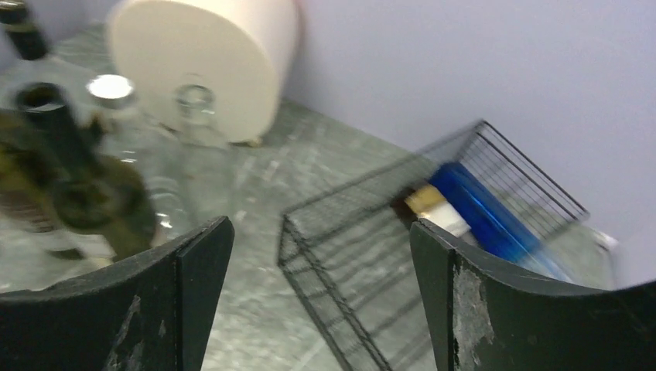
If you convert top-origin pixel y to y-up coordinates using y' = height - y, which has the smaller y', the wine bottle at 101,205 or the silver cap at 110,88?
the wine bottle
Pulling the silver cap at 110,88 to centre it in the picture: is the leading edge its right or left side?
right
